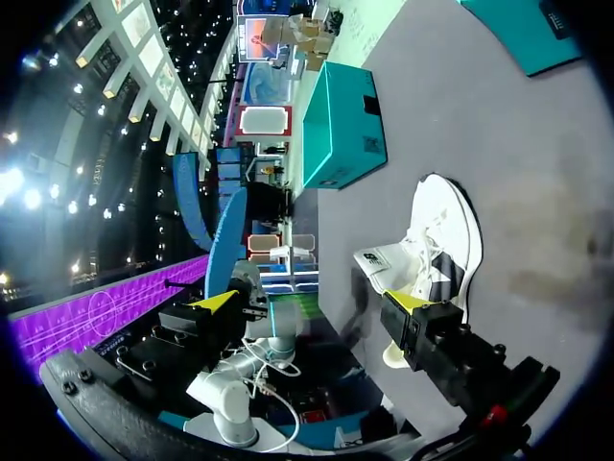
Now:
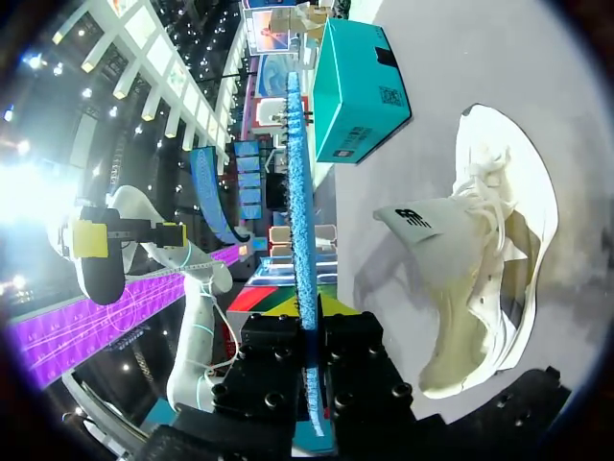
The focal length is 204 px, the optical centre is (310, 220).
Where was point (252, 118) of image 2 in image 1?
[236, 125]
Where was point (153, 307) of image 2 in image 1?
[133, 313]
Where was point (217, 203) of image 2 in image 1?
[197, 210]
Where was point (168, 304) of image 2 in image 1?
[148, 311]
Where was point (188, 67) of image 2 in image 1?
[177, 70]
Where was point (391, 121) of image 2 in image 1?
[371, 164]
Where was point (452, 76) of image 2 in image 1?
[423, 137]
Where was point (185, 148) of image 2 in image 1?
[168, 152]
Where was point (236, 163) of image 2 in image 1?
[217, 170]
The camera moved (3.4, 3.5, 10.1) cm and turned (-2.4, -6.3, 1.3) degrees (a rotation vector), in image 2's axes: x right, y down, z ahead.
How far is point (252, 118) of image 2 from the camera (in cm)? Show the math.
Match in image 1: (236, 125)
Lens distortion: too large to triangulate
Depth ≈ 705.3 cm
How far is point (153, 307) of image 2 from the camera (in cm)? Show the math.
Match in image 1: (133, 313)
Lens distortion: too large to triangulate
Depth ≈ 494.4 cm
